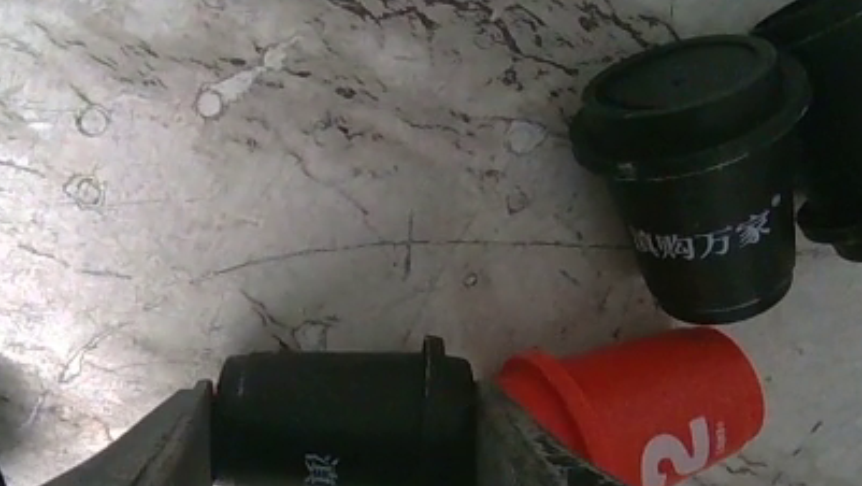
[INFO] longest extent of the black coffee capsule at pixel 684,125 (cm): 4.7
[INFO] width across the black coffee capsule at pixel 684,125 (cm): 3.2
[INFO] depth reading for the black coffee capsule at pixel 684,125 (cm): 12.4
